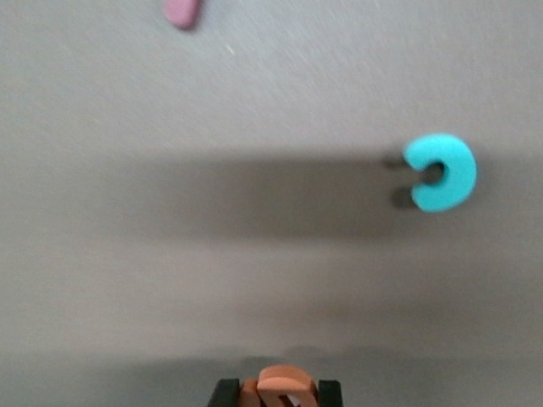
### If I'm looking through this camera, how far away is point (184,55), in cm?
The range from the camera to point (184,55) is 15.4 centimetres.

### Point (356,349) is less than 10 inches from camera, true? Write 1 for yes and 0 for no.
1

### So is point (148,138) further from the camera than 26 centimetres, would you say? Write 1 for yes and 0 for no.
0

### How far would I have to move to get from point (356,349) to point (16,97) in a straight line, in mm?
Taking depth into account, point (356,349) and point (16,97) are 147 millimetres apart.

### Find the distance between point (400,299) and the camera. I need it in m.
Seen from the camera, point (400,299) lies at a depth of 0.166 metres.

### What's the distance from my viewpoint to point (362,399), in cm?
Along the camera's viewing axis, point (362,399) is 17.5 centimetres out.

